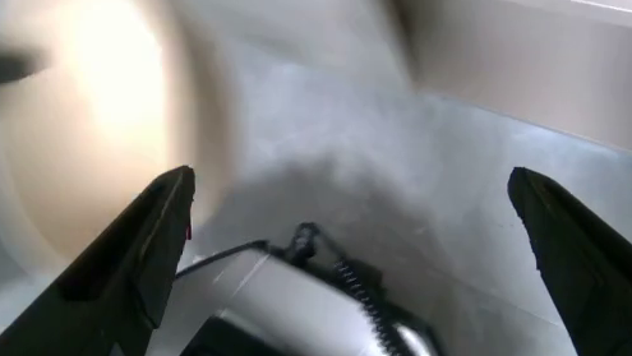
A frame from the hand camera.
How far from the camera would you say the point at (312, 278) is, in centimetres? Close to 50.9 centimetres.
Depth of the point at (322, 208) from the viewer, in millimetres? 772 millimetres, roughly.
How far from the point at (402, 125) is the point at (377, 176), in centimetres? About 9.9 centimetres apart.
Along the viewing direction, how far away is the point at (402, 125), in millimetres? It's roughly 727 millimetres from the lens.
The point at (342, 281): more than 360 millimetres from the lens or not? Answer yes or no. yes
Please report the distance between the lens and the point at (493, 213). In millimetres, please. The depth is 671 millimetres.
